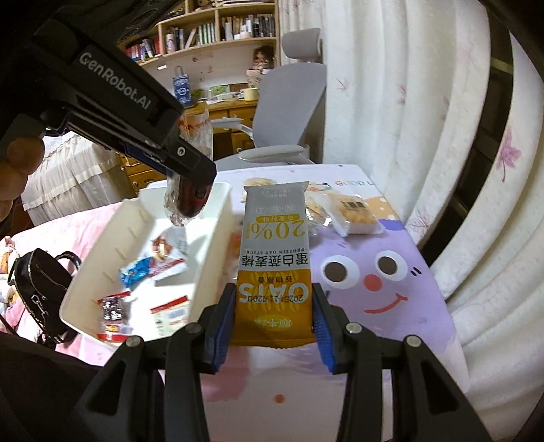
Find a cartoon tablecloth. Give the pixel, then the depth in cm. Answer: (408, 272), 31.4 centimetres
